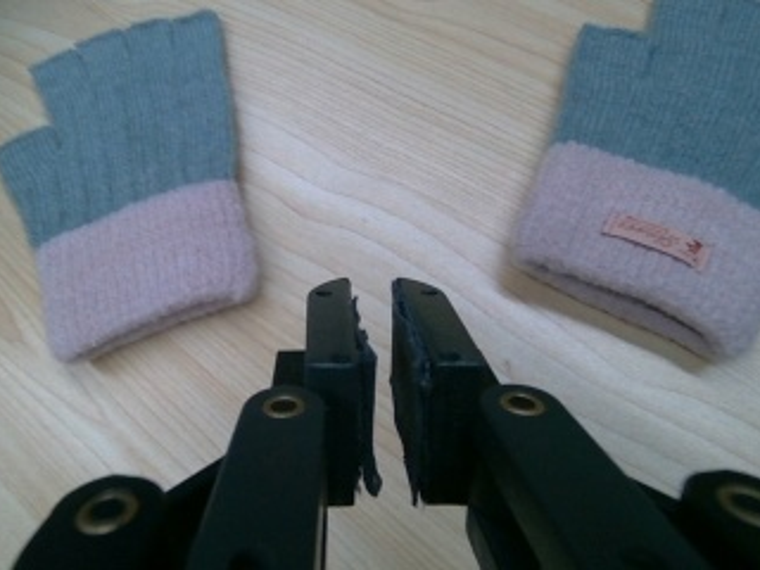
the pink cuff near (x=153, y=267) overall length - 3 inches
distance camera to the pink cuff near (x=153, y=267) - 7 inches
